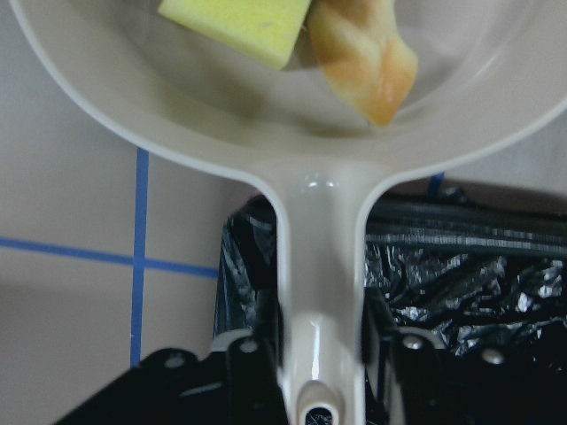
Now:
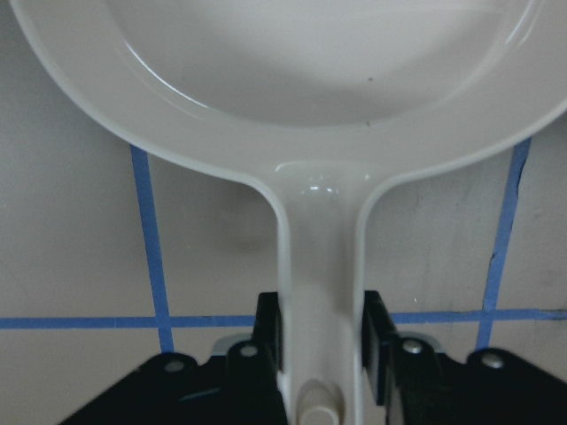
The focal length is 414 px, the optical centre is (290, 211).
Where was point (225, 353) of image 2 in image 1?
on the gripper
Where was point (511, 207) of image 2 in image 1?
out of view
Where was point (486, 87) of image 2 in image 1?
out of view
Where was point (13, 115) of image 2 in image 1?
out of view
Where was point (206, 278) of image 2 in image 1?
out of view
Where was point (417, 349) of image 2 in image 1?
on the gripper
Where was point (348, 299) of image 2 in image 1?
moved
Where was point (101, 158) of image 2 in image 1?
out of view
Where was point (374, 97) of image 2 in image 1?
out of view
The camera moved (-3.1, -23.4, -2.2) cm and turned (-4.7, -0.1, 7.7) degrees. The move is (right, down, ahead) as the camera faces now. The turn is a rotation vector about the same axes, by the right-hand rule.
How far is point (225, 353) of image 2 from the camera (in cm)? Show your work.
Same point in image 1: it moves with the camera, so can't triangulate
Depth by eye ≈ 10.9 cm
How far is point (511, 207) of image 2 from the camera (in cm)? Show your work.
Same point in image 1: out of view, so can't triangulate
Depth by eye ≈ 27.7 cm
